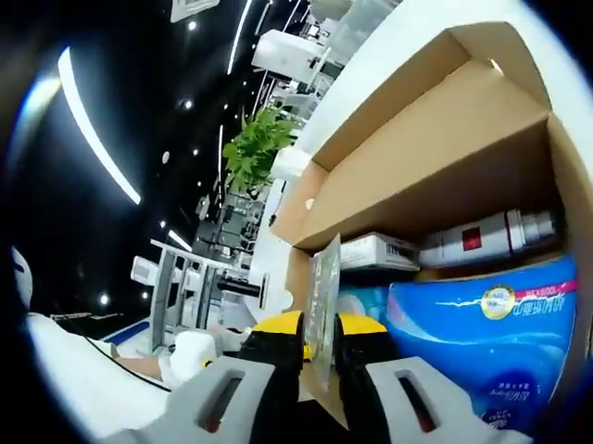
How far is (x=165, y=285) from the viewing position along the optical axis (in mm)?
1833

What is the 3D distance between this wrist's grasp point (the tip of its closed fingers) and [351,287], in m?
0.065

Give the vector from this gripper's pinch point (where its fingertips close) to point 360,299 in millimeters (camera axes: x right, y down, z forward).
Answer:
(32, 9, 33)

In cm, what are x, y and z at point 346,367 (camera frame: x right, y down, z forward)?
(1.4, 5.5, 6.0)

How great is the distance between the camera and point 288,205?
11.60 inches

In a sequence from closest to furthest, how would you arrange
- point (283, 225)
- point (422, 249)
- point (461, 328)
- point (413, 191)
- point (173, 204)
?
point (461, 328) → point (413, 191) → point (422, 249) → point (283, 225) → point (173, 204)

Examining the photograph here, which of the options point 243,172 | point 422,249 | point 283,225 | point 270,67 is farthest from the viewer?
point 270,67

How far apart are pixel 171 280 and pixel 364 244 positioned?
2792 millimetres

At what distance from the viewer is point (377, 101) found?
19.3 centimetres

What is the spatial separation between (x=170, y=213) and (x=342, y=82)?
3.767 meters

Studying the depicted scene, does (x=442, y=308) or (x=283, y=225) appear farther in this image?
(x=283, y=225)

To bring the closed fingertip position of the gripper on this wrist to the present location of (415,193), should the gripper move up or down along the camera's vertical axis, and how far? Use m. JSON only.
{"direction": "up", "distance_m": 0.075}

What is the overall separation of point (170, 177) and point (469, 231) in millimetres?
3960

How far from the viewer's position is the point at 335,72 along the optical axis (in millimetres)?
3144

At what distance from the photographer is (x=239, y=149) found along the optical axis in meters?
0.648

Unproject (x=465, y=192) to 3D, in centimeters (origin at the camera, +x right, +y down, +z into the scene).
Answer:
(8.7, -1.9, 8.4)

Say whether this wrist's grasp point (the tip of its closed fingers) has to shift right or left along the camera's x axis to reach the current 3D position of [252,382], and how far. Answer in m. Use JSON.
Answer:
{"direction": "left", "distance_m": 0.031}

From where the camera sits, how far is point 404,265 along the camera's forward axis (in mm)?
160

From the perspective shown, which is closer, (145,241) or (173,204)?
(145,241)

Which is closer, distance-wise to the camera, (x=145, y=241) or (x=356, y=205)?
(x=356, y=205)

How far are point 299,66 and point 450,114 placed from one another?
5591 millimetres

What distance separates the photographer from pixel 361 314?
0.147 meters

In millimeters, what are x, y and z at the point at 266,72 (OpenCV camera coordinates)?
(-1312, -4459, 4224)

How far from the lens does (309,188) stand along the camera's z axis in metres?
0.316

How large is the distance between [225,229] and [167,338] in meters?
3.705

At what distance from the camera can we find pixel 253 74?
427.0cm

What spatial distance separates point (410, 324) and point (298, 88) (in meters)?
5.644
